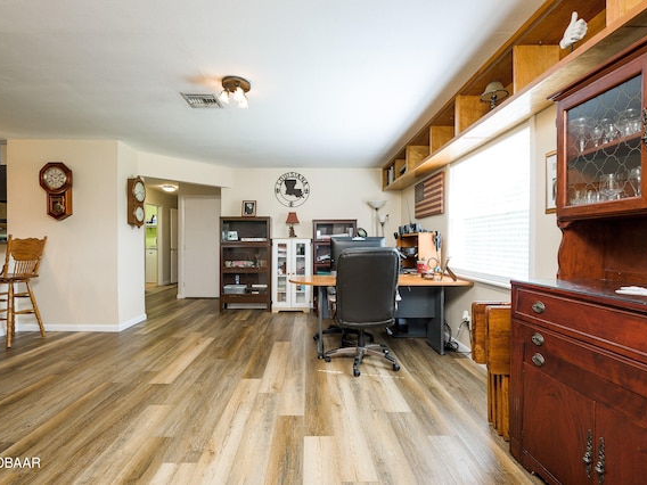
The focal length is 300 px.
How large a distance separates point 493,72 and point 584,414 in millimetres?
2079

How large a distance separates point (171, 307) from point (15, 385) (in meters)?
2.73

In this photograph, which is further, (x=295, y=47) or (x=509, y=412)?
(x=295, y=47)

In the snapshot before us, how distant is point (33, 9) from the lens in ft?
5.13

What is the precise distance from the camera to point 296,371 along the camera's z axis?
2517 mm

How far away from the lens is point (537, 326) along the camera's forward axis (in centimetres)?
138

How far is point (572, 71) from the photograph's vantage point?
1503mm

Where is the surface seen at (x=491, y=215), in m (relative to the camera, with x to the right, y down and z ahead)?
(1.52, -0.24, 2.77)

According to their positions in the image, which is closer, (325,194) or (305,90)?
(305,90)

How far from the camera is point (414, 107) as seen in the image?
2.86 m

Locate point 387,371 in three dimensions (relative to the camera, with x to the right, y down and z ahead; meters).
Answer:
(0.54, 1.09, 2.55)

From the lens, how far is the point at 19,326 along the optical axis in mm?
3597

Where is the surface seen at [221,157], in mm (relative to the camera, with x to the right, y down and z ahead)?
(-1544, -1277, 4455)

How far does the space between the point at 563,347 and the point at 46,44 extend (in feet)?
10.8

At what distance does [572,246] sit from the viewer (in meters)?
1.54

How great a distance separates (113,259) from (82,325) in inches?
35.7

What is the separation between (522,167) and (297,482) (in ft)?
8.31

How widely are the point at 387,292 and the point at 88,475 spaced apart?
6.89ft

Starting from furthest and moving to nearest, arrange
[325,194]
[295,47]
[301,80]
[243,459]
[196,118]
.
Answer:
[325,194]
[196,118]
[301,80]
[295,47]
[243,459]

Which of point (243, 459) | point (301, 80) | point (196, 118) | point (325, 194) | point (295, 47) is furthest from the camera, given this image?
point (325, 194)

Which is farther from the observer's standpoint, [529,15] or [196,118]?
[196,118]

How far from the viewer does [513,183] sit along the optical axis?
2.46 m

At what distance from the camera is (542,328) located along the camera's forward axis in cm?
135
